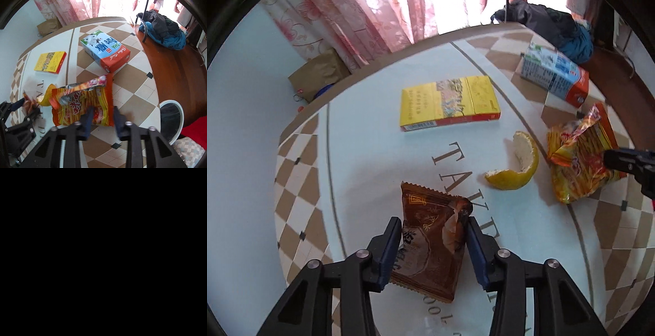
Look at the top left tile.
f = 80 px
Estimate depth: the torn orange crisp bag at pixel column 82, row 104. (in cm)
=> 11.2 cm.
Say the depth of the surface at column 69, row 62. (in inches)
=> About 6.3 in from the camera.
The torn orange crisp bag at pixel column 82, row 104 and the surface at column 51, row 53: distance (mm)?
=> Straight line: 163 mm.
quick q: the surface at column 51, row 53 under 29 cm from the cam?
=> Yes
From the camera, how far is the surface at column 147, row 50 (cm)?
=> Looks like 62.9 cm.
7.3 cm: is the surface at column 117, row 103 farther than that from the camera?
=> Yes
